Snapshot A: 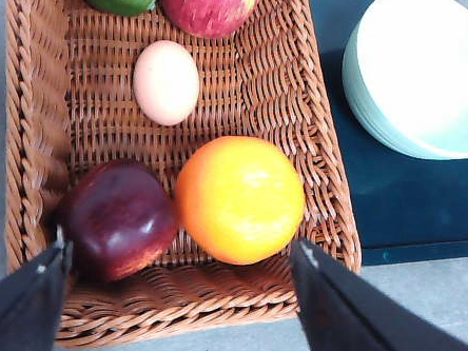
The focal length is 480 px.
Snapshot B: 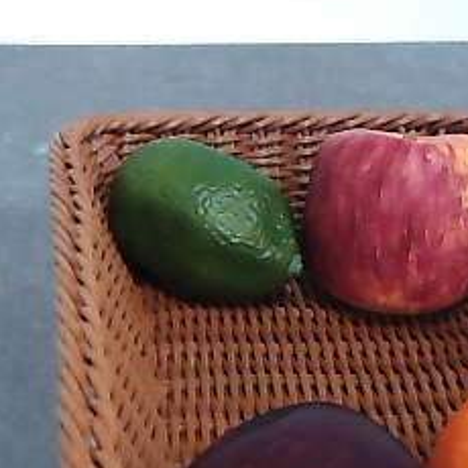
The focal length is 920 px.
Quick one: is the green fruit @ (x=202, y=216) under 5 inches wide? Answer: Yes
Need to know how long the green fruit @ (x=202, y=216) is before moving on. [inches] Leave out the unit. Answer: 3.2
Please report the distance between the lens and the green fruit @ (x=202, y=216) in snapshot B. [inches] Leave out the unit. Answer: 13.7
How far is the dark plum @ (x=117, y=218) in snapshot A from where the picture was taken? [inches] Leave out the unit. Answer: 9.6
